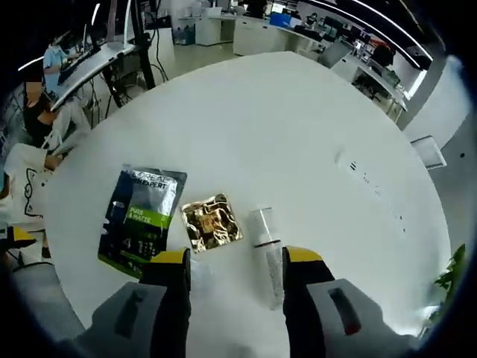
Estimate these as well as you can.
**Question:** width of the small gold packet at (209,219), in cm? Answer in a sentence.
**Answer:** Measured across, the small gold packet at (209,219) comes to 6 centimetres.

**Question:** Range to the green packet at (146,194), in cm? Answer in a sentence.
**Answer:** The distance between the lens and the green packet at (146,194) is 20 centimetres.

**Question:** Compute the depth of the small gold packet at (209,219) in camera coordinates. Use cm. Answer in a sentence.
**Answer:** Along the camera's viewing axis, the small gold packet at (209,219) is 19 centimetres out.

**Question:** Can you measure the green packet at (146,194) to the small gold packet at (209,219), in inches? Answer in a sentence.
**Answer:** The 3D distance between the green packet at (146,194) and the small gold packet at (209,219) comes to 4 inches.

